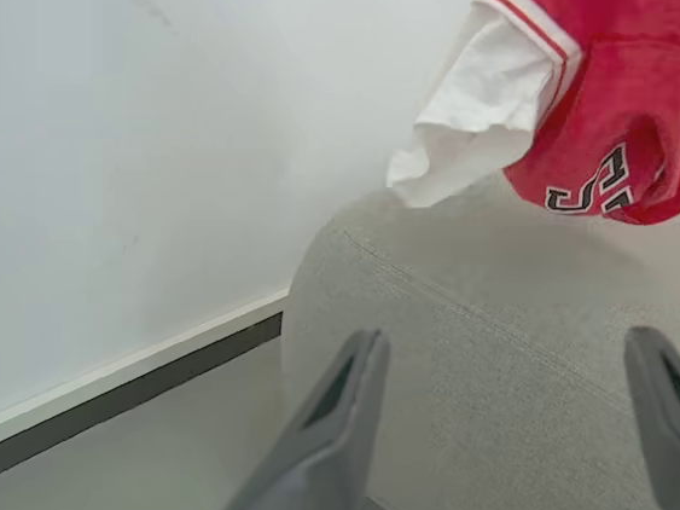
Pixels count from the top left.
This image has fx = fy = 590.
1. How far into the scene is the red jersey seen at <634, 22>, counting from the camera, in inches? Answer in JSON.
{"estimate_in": 11.1}
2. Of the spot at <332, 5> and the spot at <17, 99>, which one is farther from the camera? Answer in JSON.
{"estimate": "spot at <332, 5>"}
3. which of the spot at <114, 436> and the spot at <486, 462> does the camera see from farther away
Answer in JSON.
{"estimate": "spot at <114, 436>"}
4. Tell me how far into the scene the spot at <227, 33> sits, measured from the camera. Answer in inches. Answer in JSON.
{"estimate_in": 25.3}
